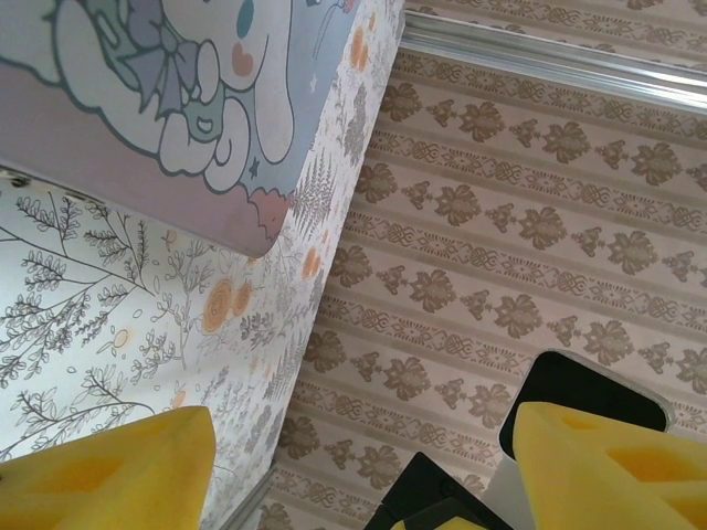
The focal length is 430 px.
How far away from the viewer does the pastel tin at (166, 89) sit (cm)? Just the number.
7.3

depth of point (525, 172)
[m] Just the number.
0.674

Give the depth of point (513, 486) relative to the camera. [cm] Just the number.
14.9

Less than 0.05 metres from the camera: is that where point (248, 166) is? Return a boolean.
False

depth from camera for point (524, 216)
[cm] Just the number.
66.8

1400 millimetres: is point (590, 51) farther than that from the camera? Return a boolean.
False

